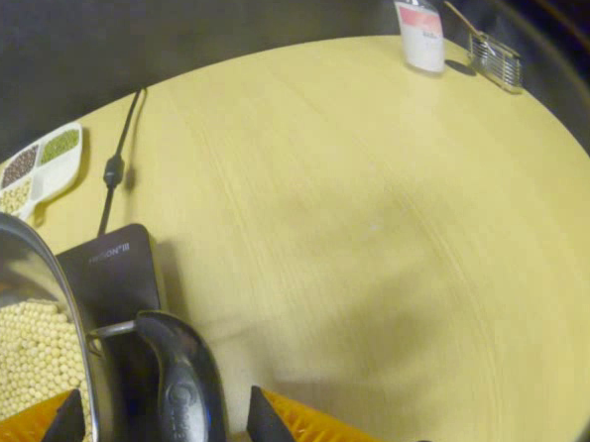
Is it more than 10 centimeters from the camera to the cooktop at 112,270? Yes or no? yes
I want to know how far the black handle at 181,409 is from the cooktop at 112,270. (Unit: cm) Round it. 13 centimeters
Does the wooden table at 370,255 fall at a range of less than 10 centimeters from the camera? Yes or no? no
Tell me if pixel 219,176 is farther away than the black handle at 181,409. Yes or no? yes
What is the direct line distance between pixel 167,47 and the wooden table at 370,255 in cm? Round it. 40 centimeters
